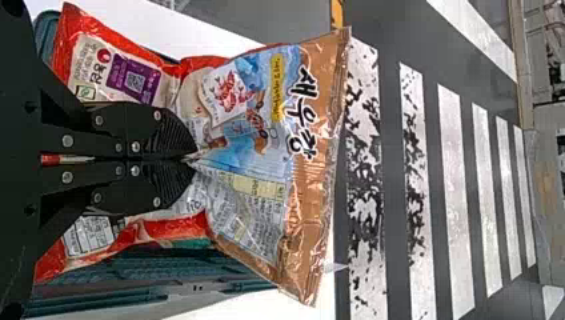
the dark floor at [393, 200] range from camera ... 2.15 m.
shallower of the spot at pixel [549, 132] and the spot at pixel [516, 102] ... The spot at pixel [516, 102].
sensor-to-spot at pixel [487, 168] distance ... 3.59 m.
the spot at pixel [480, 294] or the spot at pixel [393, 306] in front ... The spot at pixel [393, 306].
